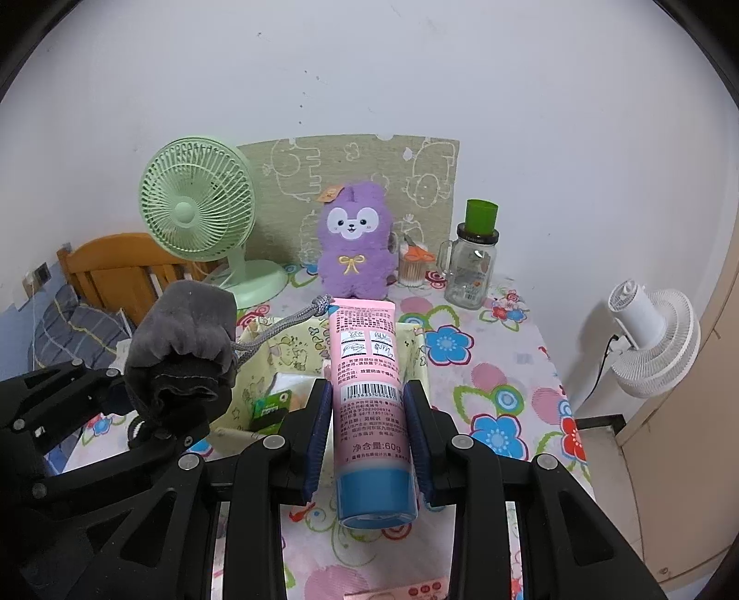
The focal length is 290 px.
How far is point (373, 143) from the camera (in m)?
0.47
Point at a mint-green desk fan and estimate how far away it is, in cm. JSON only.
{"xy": [202, 216], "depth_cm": 35.1}
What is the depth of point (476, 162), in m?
0.46
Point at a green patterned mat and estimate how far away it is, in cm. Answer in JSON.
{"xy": [415, 170], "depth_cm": 48.9}
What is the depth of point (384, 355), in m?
0.13
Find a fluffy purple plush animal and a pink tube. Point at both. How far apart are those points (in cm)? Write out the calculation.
Fluffy purple plush animal: at (355, 249), depth: about 47.5 cm
Pink tube: at (366, 369), depth: about 12.2 cm
Difference across the image: about 13.8 cm
Depth difference = 47.5 - 12.2 = 35.3 cm
Total distance = sqrt(difference across the image^2 + depth difference^2) = sqrt(13.8^2 + 35.3^2) = 37.9 cm
